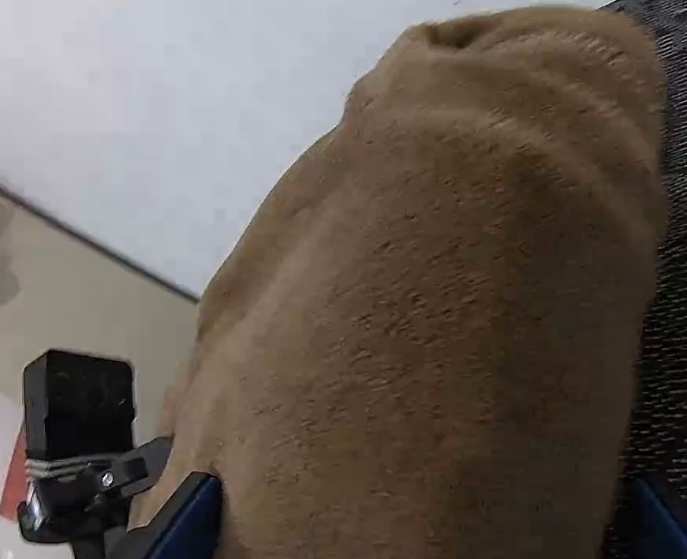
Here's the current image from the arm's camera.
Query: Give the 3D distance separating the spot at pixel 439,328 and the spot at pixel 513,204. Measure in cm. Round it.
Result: around 3 centimetres
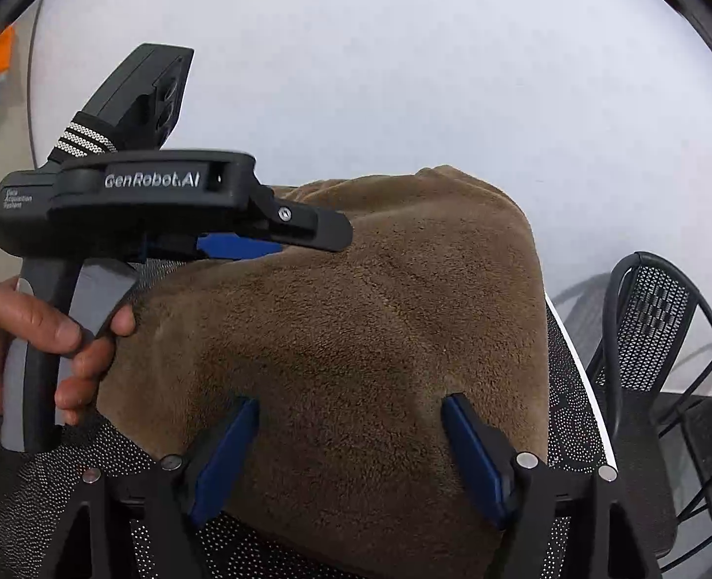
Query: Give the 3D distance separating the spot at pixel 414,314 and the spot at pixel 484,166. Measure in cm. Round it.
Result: around 56 centimetres
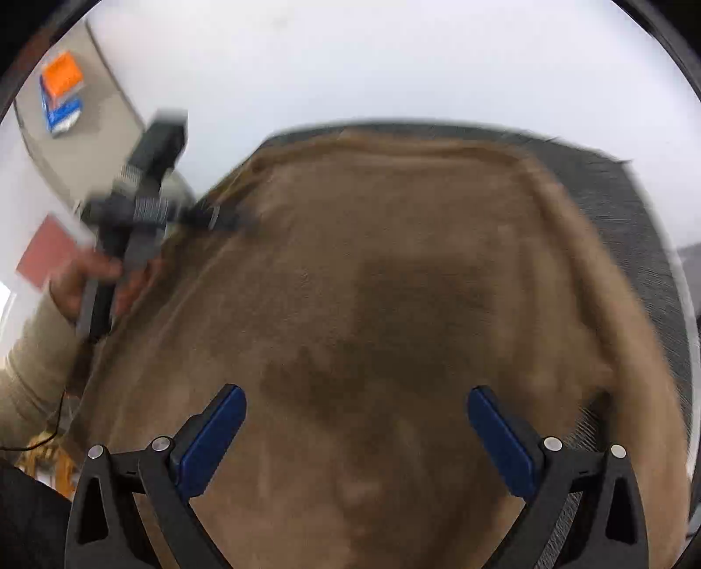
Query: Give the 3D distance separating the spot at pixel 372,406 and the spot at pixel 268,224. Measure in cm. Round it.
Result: around 22 centimetres
